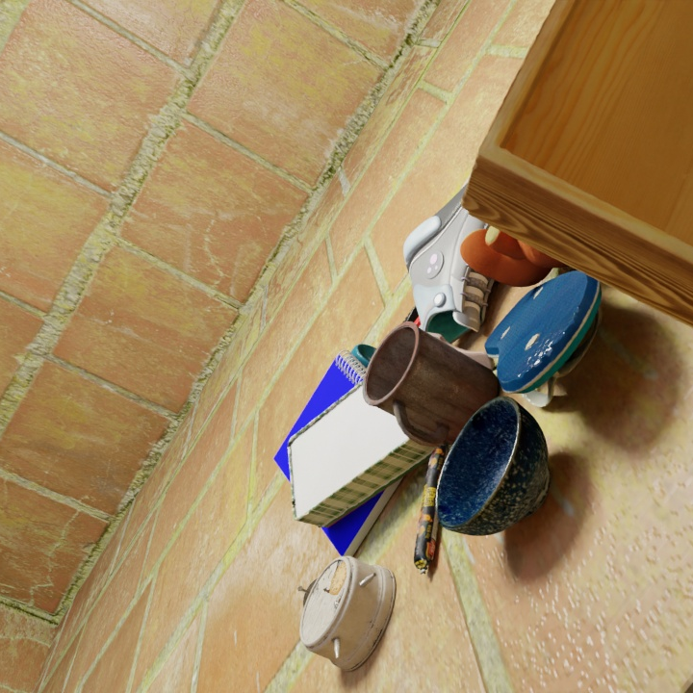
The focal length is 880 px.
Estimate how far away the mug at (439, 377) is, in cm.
85.9
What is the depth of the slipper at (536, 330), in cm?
76.6
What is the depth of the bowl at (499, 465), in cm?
70.4
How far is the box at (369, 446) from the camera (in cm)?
97.7
